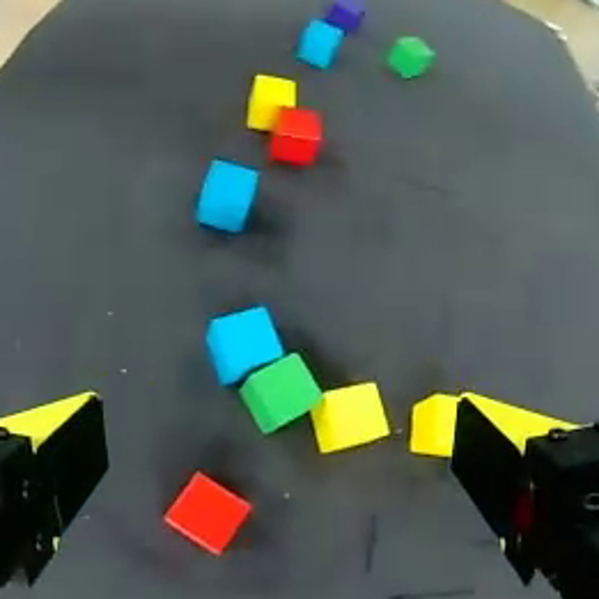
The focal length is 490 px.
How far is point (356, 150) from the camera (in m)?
0.387
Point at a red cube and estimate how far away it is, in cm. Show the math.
Location: (299, 127)
Opposite edges: (291, 164), (302, 108)
Size in the image = sqrt((302 - 291)**2 + (164 - 108)**2) = 57 px
Real size ~ 4.2 cm
Depth = focal length * real size / size in the image = 490 * 4.2 / 57 = 36.1 cm
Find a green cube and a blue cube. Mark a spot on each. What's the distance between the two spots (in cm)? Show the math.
Green cube: pixel (278, 395), depth ~ 23.1 cm
Blue cube: pixel (244, 340), depth ~ 24.4 cm
Offset across the image ~ 3.1 cm
Depth offset = 24.4 - 23.1 = 1.3 cm
Straight-line distance = sqrt(offset across the image**2 + depth offset**2) = sqrt(3.1**2 + 1.3**2) = 3.4 cm
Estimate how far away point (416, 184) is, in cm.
38.5
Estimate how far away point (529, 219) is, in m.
0.404
